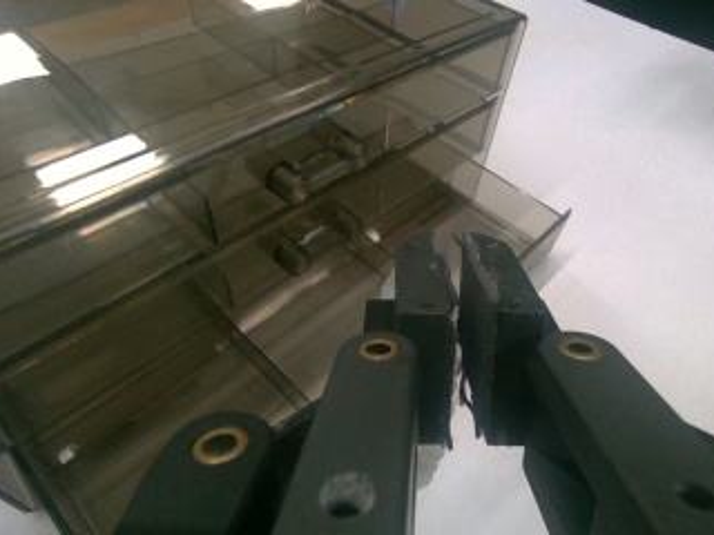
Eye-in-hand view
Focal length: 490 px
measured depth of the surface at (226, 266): 6.2 inches.
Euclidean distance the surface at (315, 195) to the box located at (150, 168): 2.3 inches.
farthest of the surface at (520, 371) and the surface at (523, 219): The surface at (523, 219).
